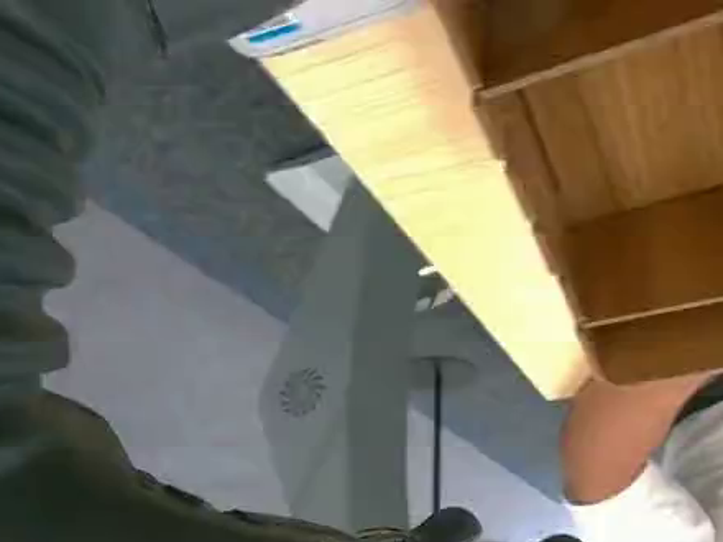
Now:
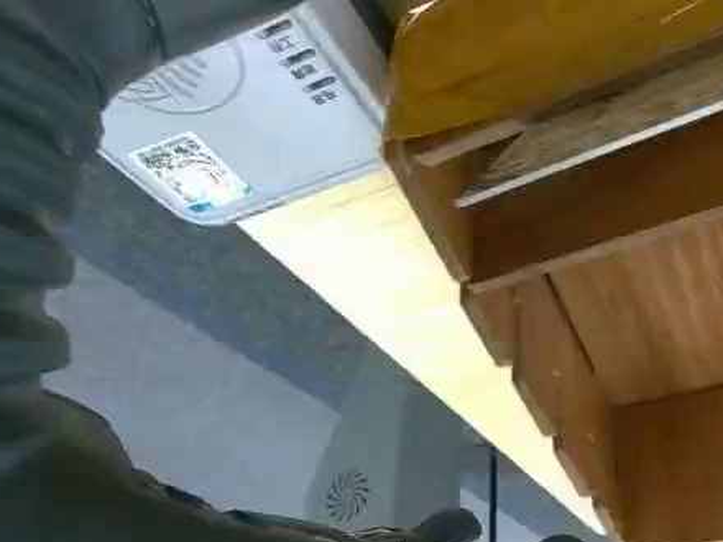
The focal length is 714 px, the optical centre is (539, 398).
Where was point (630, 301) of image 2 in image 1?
[587, 127]
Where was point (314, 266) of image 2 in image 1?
[323, 108]
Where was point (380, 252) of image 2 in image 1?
[380, 96]
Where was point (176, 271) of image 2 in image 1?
[117, 168]
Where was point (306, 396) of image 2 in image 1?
[251, 304]
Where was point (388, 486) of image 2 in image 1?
[342, 382]
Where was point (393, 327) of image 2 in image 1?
[384, 172]
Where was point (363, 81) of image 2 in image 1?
out of view
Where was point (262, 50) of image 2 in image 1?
out of view
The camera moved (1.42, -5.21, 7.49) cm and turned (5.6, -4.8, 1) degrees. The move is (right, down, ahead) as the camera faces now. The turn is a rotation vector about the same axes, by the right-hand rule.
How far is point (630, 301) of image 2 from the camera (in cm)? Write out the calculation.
Match in image 1: (587, 127)
Lens distortion: small
Corrected for the turn = (587, 127) rotated by (-5.6, 4.8, -1) degrees = (641, 201)
Disparity in y = 201 - 301 = -100 px
Pixels from centre = 201 - 398 = -197 px
Depth = (focal length * move down - pixels from centre * move ahead) / disparity = (714 * (-5.21) - (-197) * 7.49) / (-100) = (-3719.94 - (-1475.53)) / (-100) = -2244.41 / (-100) = 22.4 cm
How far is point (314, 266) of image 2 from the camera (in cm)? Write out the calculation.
Match in image 1: (323, 108)
Lens distortion: small
Corrected for the turn = (323, 108) rotated by (-5.6, 4.8, -1) degrees = (389, 195)
Disparity in x = 389 - 314 = 75 px
Pixels from centre = 389 - 539 = -150 px
Depth = (focal length * move right - pixels from centre * move ahead) / disparity = (714 * 1.42 - (-150) * 7.49) / 75 = (1013.88 - (-1123.5)) / 75 = 2137.38 / 75 = 28.5 cm
